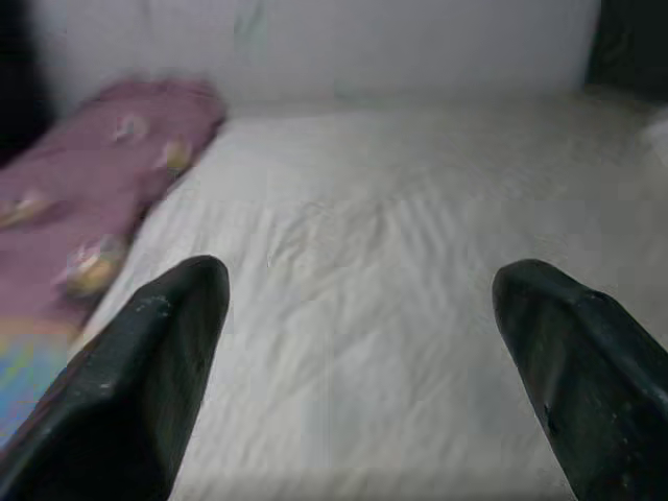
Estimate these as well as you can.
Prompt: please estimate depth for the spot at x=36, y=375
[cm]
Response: 41.3

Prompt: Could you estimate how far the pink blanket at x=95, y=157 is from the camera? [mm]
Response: 960

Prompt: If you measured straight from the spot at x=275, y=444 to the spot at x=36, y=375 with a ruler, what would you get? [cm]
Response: 24.8

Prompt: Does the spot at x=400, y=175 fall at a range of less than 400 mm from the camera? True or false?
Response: False

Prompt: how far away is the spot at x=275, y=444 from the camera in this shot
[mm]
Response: 365

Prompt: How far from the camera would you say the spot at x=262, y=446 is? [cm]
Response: 36.5

